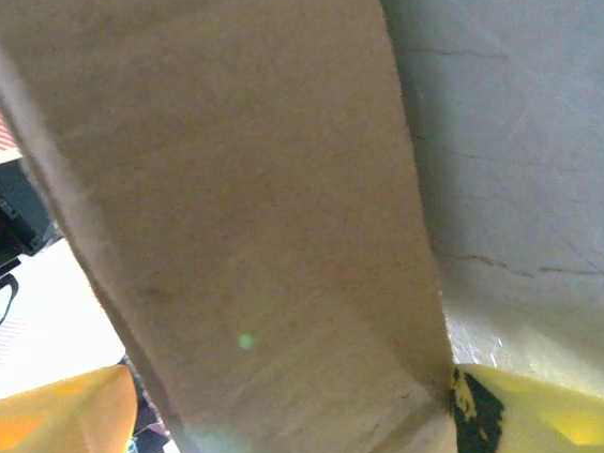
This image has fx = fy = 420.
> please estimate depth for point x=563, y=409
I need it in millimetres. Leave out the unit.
72
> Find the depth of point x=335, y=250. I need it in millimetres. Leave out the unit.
69
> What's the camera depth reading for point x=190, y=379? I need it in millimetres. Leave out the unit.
65
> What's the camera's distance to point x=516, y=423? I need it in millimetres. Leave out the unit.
67
